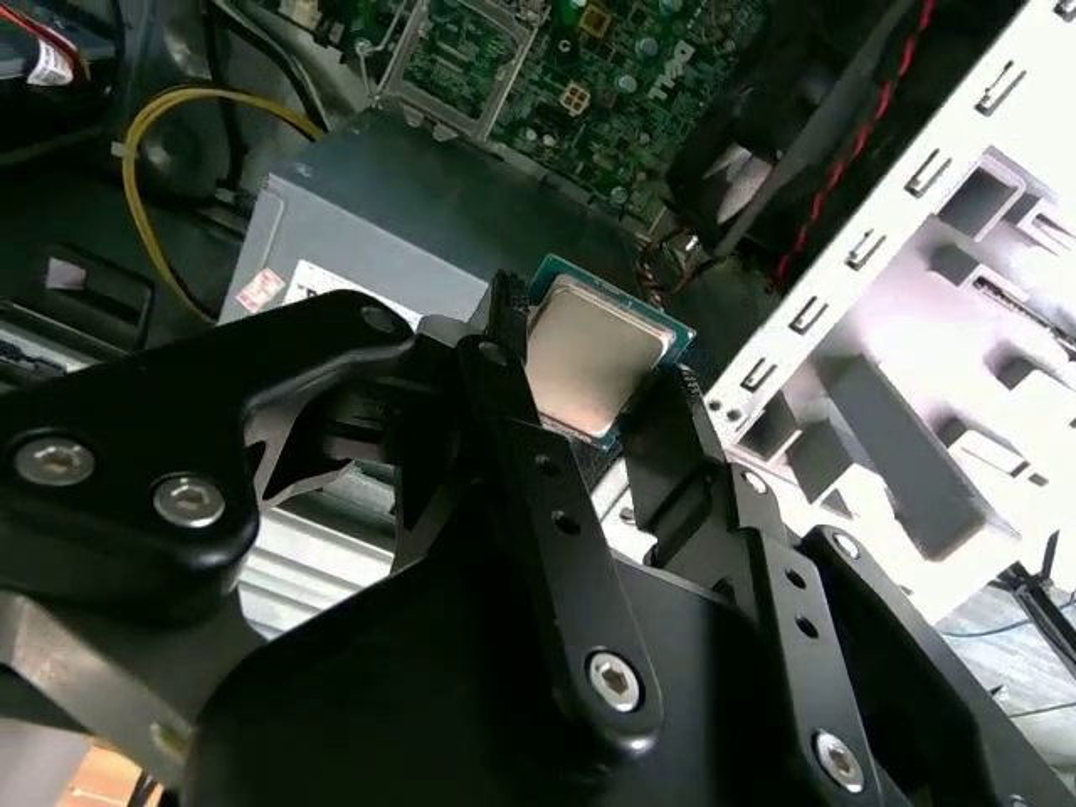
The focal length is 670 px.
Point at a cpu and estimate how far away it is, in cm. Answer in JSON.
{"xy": [592, 350], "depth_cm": 14.7}
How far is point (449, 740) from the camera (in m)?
0.059
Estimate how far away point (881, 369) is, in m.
0.382
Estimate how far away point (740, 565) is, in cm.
9.7
